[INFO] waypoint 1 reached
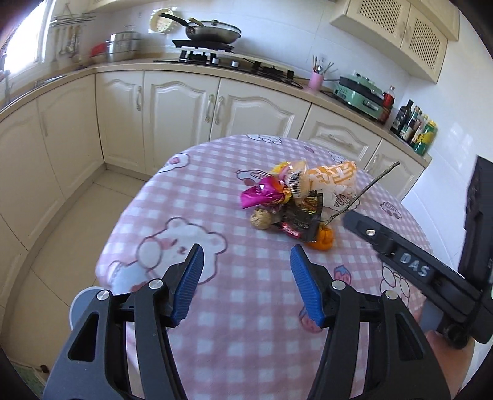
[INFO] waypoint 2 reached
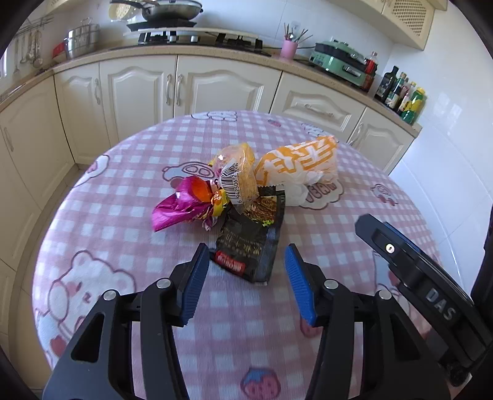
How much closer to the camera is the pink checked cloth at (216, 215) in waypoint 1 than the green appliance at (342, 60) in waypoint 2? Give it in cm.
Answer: 39.7 centimetres.
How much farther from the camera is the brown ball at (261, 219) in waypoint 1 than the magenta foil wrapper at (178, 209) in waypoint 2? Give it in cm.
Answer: 7.2 centimetres.
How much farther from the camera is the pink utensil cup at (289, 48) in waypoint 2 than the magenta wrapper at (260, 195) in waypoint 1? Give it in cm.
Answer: 58.0 centimetres.
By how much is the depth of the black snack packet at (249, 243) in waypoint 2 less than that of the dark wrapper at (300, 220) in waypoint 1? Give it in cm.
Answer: 7.7 centimetres.
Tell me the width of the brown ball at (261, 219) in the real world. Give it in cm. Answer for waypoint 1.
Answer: 2.3 centimetres.
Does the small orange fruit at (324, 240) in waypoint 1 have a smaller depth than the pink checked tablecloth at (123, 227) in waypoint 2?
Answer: No.
